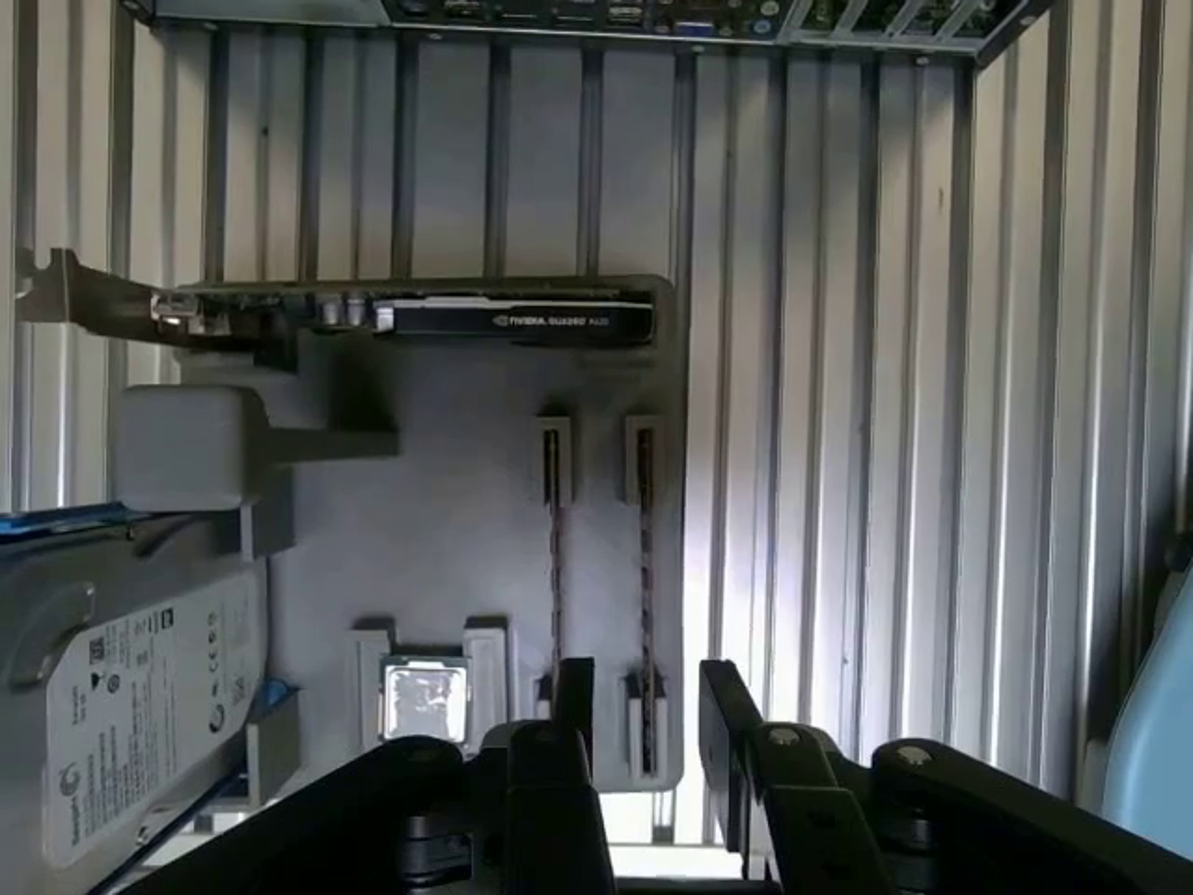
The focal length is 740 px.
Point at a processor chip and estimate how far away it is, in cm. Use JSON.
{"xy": [425, 700], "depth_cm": 29.5}
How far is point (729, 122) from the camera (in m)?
0.307
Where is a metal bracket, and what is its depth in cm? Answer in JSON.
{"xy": [79, 295], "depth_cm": 18.9}
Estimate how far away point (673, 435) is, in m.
0.307
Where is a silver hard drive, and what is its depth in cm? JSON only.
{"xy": [131, 692], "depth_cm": 21.5}
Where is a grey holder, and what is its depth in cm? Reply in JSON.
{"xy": [466, 502], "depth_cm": 30.3}
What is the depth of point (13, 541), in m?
0.178
